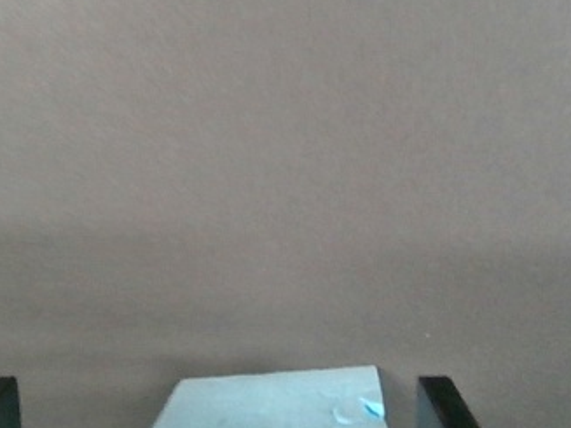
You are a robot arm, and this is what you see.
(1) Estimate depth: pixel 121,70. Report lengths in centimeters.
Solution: 19.0 cm
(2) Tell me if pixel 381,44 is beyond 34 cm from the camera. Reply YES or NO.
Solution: NO
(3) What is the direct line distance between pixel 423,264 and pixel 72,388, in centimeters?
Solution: 11.0 cm
